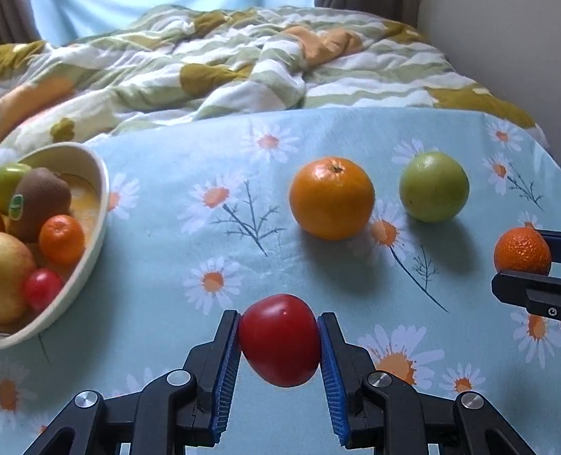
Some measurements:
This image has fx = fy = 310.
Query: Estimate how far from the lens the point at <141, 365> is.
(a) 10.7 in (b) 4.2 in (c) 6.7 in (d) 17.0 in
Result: c
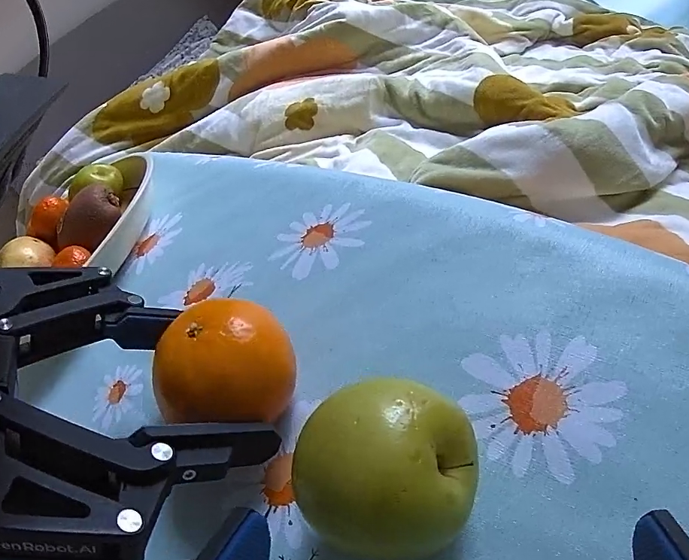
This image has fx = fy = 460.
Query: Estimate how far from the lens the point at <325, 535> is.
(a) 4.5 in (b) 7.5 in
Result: a
